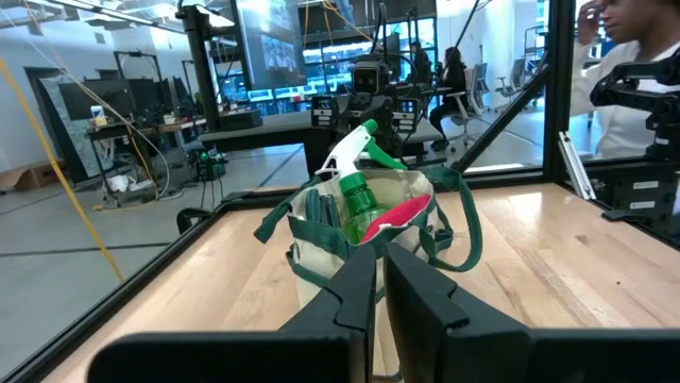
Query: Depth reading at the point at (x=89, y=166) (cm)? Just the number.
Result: 526.7
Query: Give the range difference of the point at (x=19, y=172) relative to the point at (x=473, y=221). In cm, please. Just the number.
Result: 494.3
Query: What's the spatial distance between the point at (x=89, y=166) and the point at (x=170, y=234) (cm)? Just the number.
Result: 319.2
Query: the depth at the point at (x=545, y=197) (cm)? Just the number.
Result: 64.6
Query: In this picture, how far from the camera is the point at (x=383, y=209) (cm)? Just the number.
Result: 38.5
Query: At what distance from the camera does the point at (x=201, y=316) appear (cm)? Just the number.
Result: 42.1
